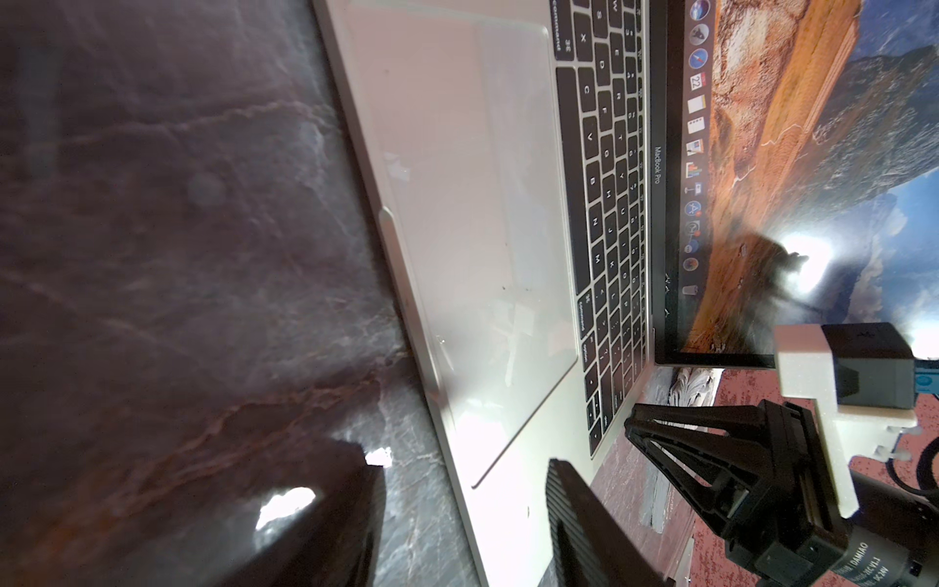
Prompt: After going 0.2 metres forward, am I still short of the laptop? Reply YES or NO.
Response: NO.

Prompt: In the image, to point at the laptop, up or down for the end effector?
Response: Up.

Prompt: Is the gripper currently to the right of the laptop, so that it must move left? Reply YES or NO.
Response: NO.

